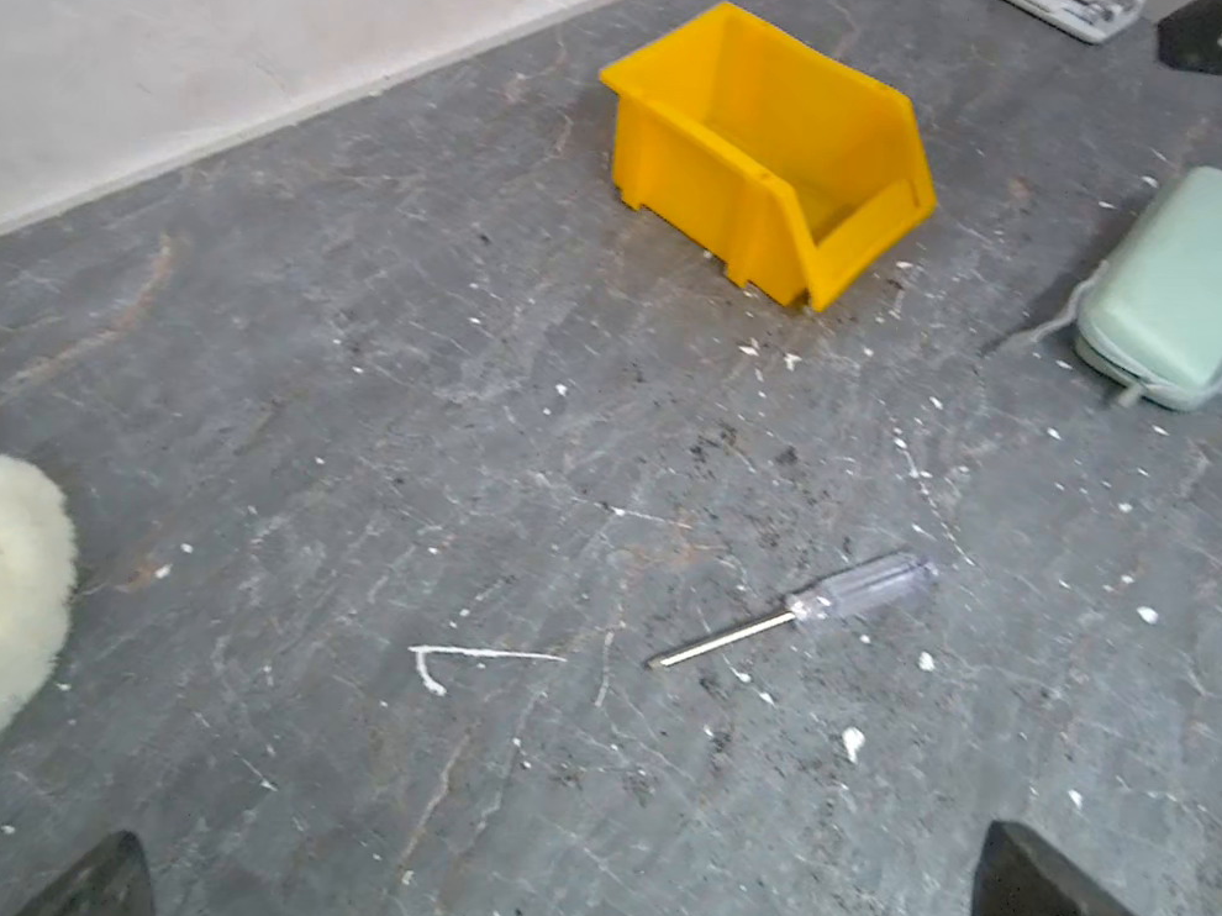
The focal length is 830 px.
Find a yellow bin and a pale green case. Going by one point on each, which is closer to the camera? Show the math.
Yellow bin: at (807, 129), depth ≈ 52.7 cm
Pale green case: at (1178, 304), depth ≈ 45.2 cm
Comparison: 45.2 < 52.7
Answer: pale green case
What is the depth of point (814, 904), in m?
0.32
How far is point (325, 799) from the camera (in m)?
0.34
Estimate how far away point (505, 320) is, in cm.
48.9
